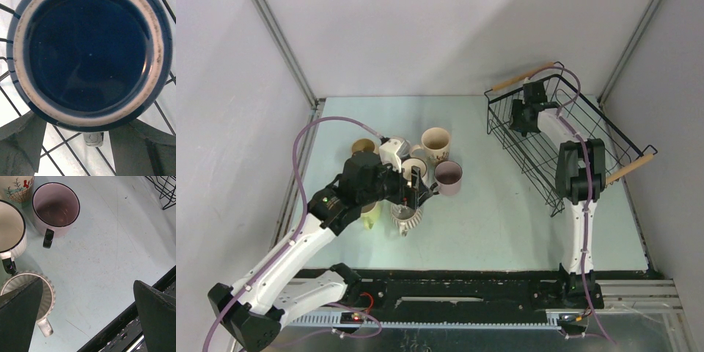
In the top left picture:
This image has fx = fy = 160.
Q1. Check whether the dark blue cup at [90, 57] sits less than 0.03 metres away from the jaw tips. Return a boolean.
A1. False

